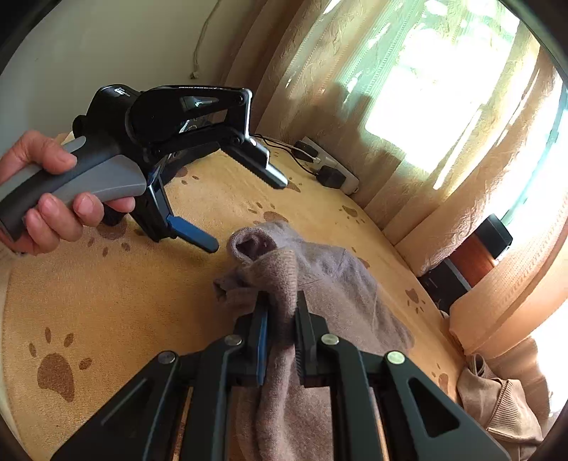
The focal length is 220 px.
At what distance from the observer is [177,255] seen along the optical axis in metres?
0.21

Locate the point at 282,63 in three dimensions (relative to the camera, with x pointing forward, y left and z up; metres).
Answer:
(0.543, -0.006, 0.583)

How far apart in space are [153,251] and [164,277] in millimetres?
33

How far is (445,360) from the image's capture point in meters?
0.26

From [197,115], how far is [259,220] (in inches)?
7.95

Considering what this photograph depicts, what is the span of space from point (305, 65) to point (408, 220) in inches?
20.64

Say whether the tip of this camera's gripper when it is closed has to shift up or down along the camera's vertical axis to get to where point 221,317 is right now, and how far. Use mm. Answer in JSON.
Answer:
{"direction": "down", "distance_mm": 33}

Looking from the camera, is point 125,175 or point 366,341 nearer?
point 125,175

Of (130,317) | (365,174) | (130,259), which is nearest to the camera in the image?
(130,317)

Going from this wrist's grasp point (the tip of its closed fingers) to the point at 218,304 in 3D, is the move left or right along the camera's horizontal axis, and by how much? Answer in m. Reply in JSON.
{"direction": "left", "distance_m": 0.059}

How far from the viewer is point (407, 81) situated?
339 mm

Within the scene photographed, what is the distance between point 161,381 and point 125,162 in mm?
139

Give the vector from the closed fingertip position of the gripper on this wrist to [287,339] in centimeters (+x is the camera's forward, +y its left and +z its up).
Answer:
(-2.5, -0.2, -1.5)

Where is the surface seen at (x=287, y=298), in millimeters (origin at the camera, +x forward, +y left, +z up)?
(108, -3, -29)

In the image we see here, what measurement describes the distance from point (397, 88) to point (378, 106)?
74 millimetres

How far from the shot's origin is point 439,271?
0.37m

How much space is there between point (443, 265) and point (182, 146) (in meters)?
0.48

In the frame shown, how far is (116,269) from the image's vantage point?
16.0 cm

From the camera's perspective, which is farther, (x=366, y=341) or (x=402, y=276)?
(x=402, y=276)

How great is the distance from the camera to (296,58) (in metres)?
0.50

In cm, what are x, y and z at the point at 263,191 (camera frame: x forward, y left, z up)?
(37.0, 3.1, 8.5)

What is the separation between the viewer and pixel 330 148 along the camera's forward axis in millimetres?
587

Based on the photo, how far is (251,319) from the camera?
9.7 cm

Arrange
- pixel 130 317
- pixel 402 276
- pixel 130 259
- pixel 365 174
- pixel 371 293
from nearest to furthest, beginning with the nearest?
pixel 130 317 < pixel 130 259 < pixel 371 293 < pixel 402 276 < pixel 365 174

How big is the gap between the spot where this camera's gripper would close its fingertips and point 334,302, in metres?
0.11

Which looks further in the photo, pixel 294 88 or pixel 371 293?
pixel 294 88

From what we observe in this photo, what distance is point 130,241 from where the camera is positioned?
0.19 m
